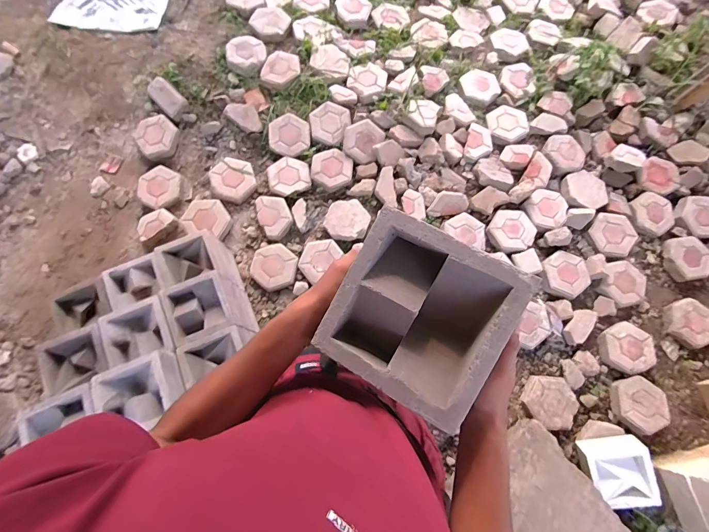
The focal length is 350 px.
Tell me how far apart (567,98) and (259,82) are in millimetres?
1581

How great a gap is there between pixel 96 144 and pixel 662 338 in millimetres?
2848

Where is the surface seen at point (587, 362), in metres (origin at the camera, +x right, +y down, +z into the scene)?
(0.977, 0.406, 1.454)

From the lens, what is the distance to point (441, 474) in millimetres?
502

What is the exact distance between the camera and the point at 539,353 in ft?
4.951

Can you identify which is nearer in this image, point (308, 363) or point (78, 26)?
point (308, 363)

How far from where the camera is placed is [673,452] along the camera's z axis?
4.692 feet

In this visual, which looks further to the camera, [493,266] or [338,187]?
[338,187]

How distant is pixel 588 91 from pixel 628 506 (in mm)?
1862

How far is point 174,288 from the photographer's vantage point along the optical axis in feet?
3.825

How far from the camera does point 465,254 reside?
0.399 m

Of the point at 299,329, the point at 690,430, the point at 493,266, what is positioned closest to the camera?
the point at 493,266

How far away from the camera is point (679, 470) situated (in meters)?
1.264

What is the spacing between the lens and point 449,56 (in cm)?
186.3

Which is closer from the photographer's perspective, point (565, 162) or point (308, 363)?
point (308, 363)

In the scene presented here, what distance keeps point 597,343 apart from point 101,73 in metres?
2.742

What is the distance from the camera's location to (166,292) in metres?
1.161

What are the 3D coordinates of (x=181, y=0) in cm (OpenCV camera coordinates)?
(-96.2, -147.0, 192.2)

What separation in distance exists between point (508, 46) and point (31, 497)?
2407 millimetres

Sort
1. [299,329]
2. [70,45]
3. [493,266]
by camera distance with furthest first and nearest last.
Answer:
[70,45] → [299,329] → [493,266]

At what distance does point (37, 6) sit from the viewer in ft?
6.254

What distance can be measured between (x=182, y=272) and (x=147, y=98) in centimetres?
103.0

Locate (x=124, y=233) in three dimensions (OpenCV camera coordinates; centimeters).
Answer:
(-109.5, -15.5, 164.6)
